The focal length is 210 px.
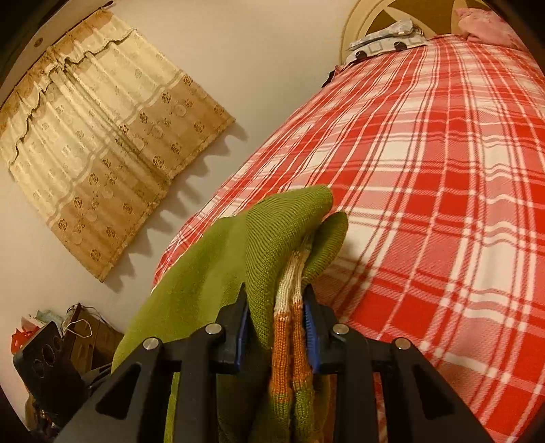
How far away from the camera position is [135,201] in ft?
3.520

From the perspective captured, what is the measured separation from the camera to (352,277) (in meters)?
0.185

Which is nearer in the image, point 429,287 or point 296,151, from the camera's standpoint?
point 429,287

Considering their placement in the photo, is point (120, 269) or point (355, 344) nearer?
point (355, 344)

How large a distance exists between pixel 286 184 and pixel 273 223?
287mm

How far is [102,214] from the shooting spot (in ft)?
3.163

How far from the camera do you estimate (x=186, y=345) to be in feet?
0.217

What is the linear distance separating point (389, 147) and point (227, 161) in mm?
1338

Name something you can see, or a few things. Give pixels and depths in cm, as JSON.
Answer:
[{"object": "green garment", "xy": [273, 232], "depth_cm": 11.1}, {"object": "red plaid bed", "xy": [426, 187], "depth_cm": 18.2}]

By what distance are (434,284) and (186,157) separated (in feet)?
4.593

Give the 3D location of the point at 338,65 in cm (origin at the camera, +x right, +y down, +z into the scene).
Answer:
(51.8, -137.9, 122.3)

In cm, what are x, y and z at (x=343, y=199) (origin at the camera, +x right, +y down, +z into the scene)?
(8.9, -4.7, 26.1)

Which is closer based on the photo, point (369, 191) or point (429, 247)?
point (429, 247)

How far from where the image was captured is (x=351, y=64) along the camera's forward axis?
35.53 inches

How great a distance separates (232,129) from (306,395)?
1596mm

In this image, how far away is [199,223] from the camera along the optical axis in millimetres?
555

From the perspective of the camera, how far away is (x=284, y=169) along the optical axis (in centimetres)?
44.0

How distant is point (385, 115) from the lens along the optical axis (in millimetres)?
308
